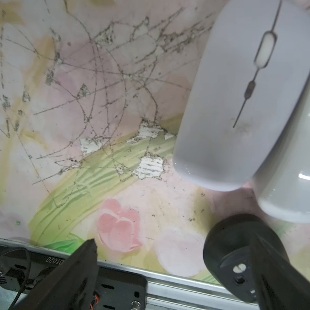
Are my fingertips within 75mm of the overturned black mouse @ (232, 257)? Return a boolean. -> True
